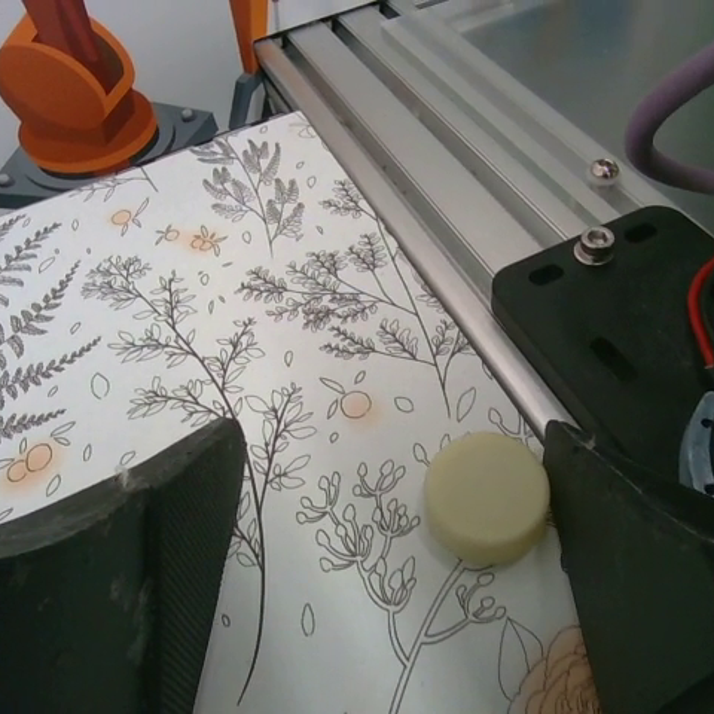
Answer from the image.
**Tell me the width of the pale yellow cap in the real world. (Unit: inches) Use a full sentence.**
Side to side, the width of the pale yellow cap is about 1.1 inches.

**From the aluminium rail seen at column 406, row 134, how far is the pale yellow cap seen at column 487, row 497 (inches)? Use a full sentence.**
The estimated distance from the pale yellow cap to the aluminium rail is 6.5 inches.

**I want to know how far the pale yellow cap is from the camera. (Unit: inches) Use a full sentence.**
From the lens, the pale yellow cap is about 5.4 inches away.

